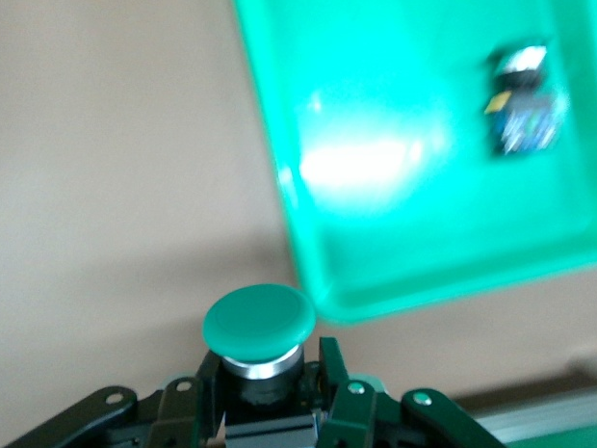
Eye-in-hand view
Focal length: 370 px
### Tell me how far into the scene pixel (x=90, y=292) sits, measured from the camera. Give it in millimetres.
Somewhere near 295 millimetres.

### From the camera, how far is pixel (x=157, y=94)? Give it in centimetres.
28.8 centimetres, roughly.

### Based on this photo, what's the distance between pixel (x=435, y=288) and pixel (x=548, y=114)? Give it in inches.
approx 5.8 inches

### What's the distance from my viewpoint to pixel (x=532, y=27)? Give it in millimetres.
About 283 millimetres.

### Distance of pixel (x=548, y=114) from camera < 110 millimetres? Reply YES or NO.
NO

